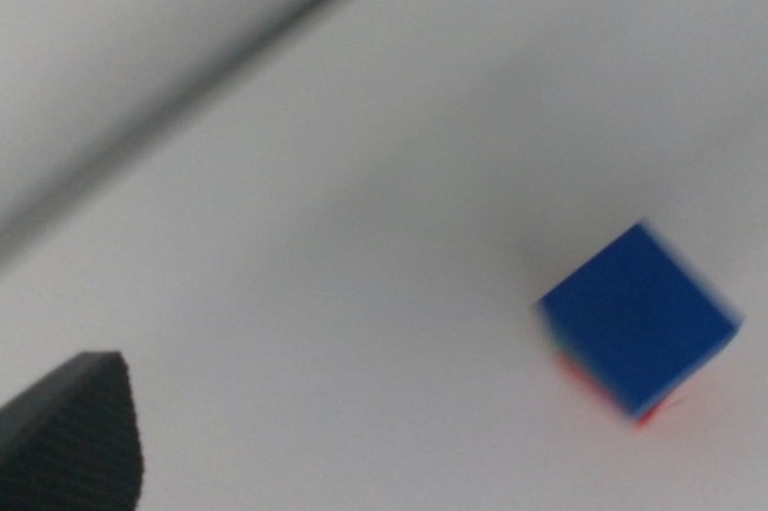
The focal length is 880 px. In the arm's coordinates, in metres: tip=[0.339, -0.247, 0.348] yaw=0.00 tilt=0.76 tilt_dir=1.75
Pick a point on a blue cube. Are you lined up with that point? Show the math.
Blue cube: pixel (669, 335)
Where the gripper would land if it went straight down: (568, 483)
Error right in the picture ≈ 0.046 m
Error up in the picture ≈ 0.041 m
Picture right, in the arm's axes = (cos(yaw), sin(yaw)) = (cos(0.00), sin(0.00)) = (1.000, 0.000)
Picture up, in the arm's axes = (-sin(yaw), cos(yaw)) = (0.000, 1.000)
Move = error right * picture right + error up * picture up = 0.046 * (1.000, 0.000) + 0.041 * (0.000, 1.000) = (0.046, 0.041) m
New position = tip + move = (0.339, -0.247) + (0.046, 0.041) = (0.385, -0.206) m
Length of the move = sqrt(0.046^2 + 0.041^2) = 0.062 m
Lined up (within 0.02 m)? 0.062 >= 0.02, so no
